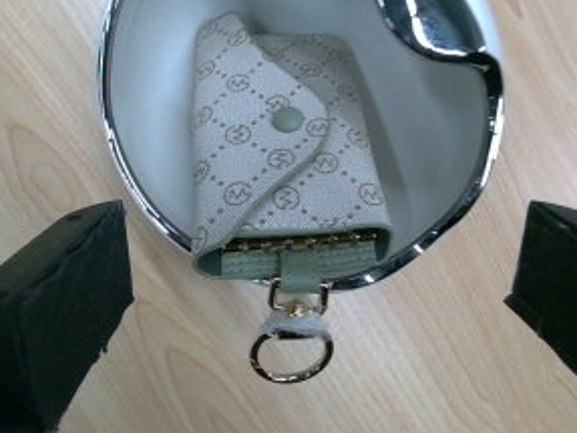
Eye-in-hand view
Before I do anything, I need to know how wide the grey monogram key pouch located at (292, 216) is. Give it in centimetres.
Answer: About 6.0 cm across.
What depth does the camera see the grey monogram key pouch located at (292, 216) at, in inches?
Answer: Roughly 5.3 in from the viewpoint.
